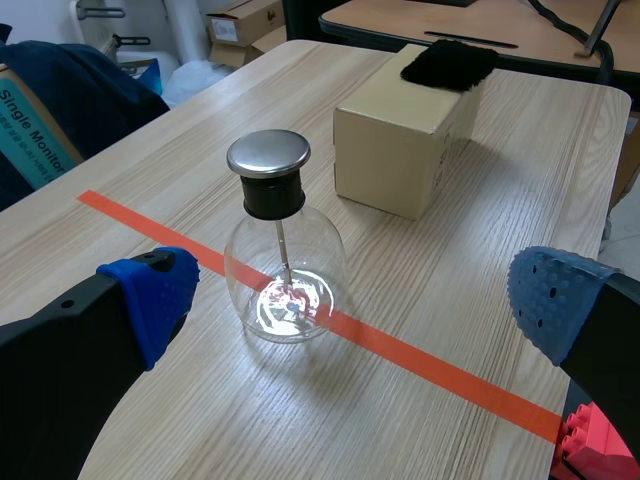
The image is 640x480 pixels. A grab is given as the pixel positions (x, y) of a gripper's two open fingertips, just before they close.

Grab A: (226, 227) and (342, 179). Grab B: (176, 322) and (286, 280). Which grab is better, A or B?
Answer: A

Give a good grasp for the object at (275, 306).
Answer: [[216, 224], [339, 168]]

